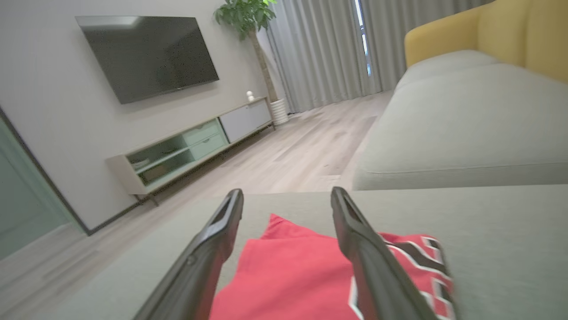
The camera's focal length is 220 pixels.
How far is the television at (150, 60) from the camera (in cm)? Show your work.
Real size ~ 73.2 cm
Endpoints: (139, 16), (159, 94)
Size in the image = sqrt((159 - 139)**2 + (94 - 16)**2) = 81 px
Depth = focal length * real size / size in the image = 220 * 73.2 / 81 = 198.8 cm
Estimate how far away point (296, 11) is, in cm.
327.5
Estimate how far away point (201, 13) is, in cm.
263.2
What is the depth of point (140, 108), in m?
2.05
